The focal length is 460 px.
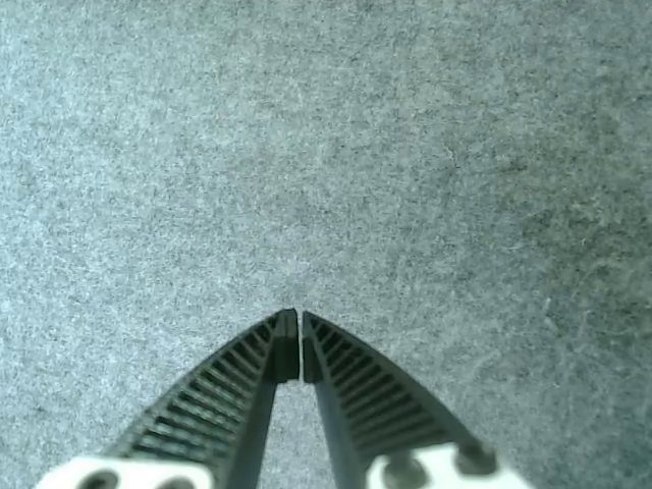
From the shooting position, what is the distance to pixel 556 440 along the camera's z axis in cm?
22.1

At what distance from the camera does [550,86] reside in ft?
0.726

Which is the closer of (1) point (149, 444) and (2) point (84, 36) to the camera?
(1) point (149, 444)

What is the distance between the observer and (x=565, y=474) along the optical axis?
0.723 ft

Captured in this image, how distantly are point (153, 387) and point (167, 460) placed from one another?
7.22 inches

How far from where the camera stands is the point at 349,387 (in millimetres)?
99

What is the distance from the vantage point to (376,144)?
0.232 meters

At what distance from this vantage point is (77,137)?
0.831 feet

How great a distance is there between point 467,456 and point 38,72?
0.925ft

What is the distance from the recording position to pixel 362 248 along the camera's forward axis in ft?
0.764

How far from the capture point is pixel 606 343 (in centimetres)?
21.7

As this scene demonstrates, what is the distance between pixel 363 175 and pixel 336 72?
54mm

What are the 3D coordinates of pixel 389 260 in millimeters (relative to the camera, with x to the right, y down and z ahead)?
(36, 10, 231)

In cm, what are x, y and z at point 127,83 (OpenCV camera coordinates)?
(-10.1, -8.4, 24.8)

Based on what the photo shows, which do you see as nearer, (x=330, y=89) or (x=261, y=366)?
(x=261, y=366)

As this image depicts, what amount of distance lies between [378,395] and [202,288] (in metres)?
0.162

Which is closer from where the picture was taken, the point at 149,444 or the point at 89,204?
the point at 149,444

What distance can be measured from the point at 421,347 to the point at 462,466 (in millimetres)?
160

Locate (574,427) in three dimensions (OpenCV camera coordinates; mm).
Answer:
(122, 89, 220)

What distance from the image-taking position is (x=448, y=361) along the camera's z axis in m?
0.227

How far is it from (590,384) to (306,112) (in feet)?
0.623
